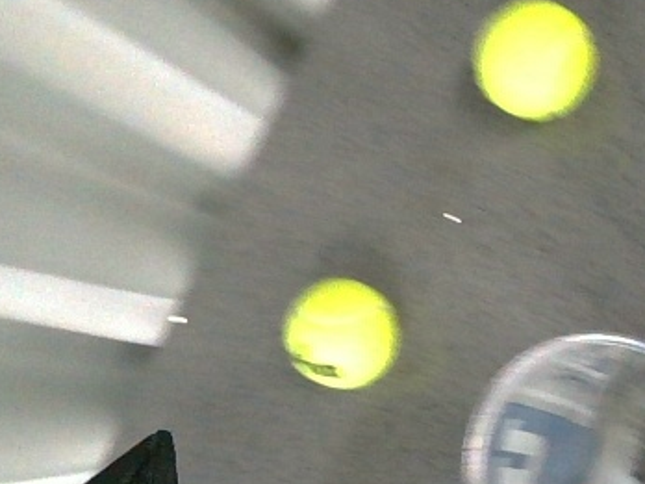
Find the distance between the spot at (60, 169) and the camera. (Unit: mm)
502 mm.

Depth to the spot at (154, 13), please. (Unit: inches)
19.6 in.

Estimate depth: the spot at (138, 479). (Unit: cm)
8.8 cm.

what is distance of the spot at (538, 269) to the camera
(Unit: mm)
435 mm.

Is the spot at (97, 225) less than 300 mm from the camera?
Nope.

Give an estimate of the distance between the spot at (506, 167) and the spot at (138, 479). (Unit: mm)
409 mm.

